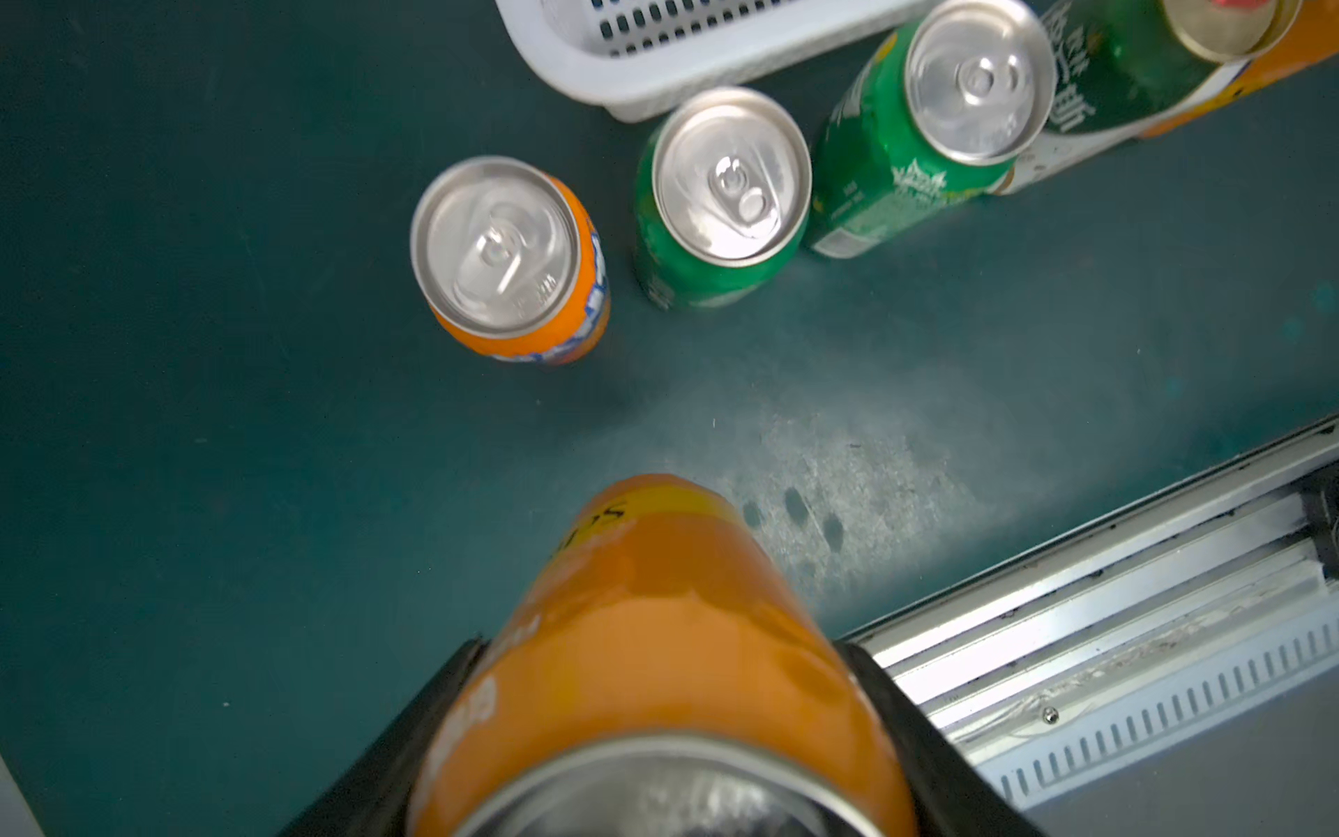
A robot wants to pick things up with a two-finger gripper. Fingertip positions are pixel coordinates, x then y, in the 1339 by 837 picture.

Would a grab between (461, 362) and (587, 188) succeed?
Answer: Yes

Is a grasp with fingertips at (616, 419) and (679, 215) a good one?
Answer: No

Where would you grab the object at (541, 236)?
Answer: [[454, 365], [598, 190]]

